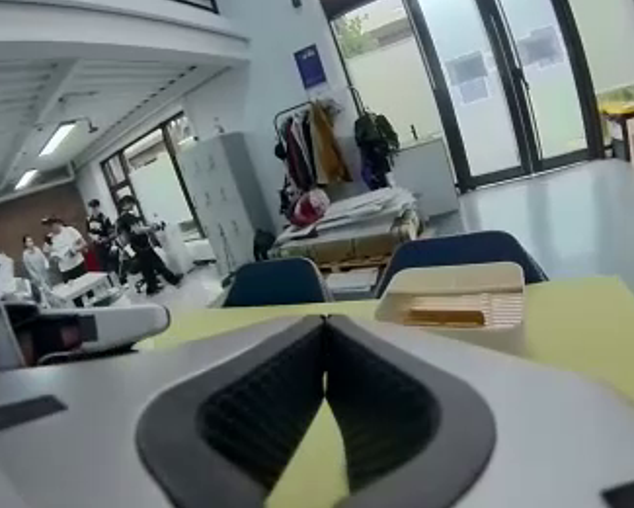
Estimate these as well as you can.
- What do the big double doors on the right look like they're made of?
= Glass with dark frames
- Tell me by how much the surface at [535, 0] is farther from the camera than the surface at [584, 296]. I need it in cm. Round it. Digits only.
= 142
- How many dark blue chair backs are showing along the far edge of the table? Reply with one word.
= Two
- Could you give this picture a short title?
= Gripper's view of a busy workspace
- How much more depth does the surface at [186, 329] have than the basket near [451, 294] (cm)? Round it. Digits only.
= 47
